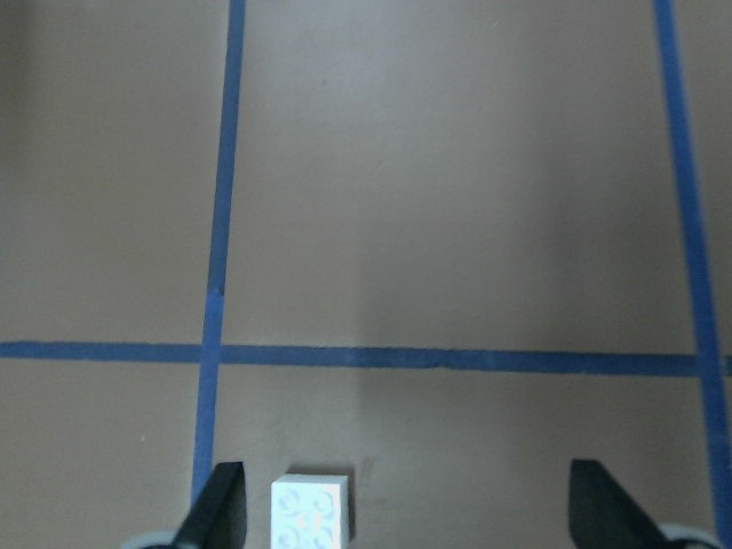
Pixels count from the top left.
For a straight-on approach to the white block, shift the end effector 0.039 m left and 0.049 m down.
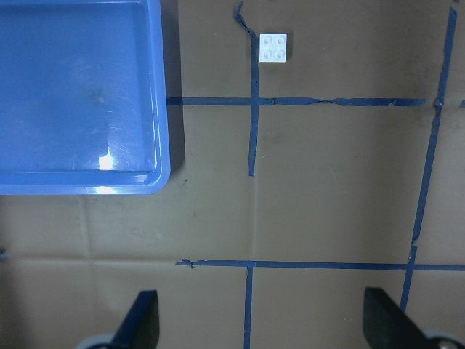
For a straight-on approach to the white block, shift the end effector 0.033 m right and 0.186 m up.
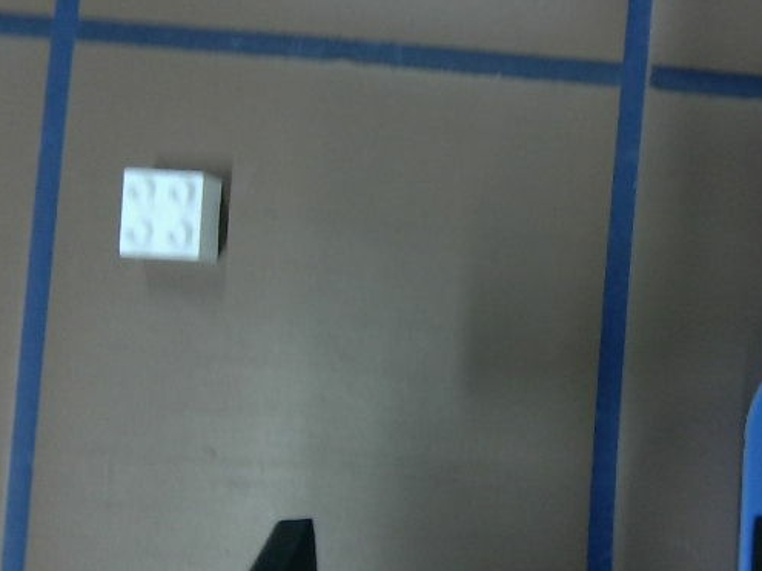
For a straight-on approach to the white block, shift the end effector 0.142 m left and 0.062 m up.
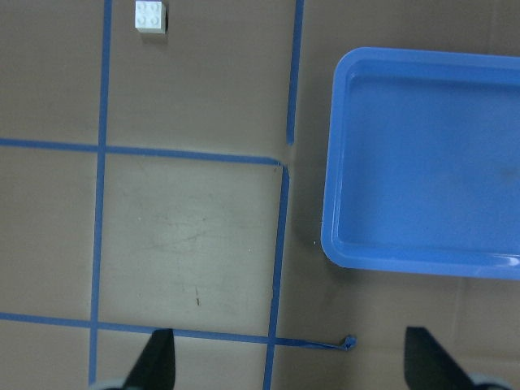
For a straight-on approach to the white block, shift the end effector 0.150 m left and 0.245 m up.
